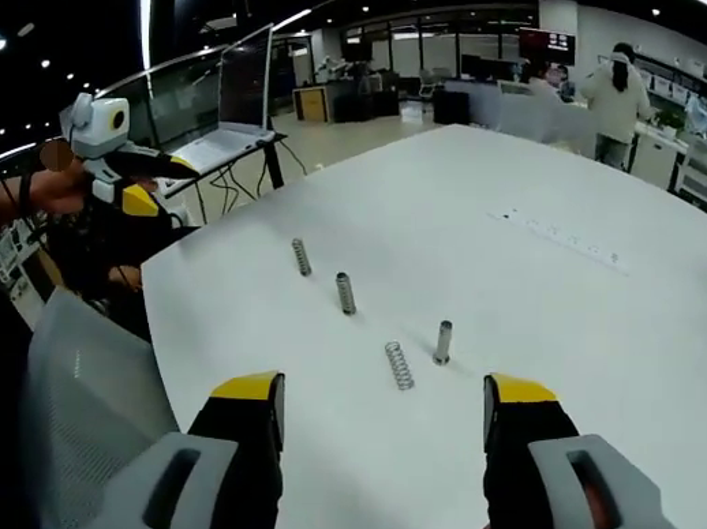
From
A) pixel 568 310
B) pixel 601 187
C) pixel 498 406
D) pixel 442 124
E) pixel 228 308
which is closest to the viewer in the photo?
pixel 498 406

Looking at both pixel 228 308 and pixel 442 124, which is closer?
pixel 228 308

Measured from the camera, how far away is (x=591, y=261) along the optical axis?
1.118ft

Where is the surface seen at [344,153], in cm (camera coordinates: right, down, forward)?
(-11.9, -130.7, 323.4)

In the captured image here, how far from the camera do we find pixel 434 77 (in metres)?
4.424

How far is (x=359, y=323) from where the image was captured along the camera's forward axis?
33.3cm

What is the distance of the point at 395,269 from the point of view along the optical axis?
1.307 ft

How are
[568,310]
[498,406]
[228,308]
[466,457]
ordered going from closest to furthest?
1. [498,406]
2. [466,457]
3. [568,310]
4. [228,308]

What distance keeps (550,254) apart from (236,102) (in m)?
0.751

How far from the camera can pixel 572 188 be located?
0.529m

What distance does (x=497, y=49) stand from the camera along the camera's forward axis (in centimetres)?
397.4

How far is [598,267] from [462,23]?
20.524 feet

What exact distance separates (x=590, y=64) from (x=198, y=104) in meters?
7.304

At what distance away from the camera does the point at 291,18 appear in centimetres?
435.5

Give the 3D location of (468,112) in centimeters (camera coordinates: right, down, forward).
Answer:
(180.2, -243.0, 388.6)

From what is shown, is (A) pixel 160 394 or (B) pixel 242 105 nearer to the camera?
(A) pixel 160 394

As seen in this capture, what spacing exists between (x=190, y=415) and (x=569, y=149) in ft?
4.689

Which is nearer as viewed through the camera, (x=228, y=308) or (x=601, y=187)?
(x=228, y=308)

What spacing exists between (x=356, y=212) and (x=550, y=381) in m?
0.429

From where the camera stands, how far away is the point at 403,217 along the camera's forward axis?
0.505 m

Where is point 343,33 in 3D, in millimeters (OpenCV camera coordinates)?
(-360, -5164, 4966)

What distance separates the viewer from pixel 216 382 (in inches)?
11.30

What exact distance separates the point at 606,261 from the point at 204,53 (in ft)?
22.196
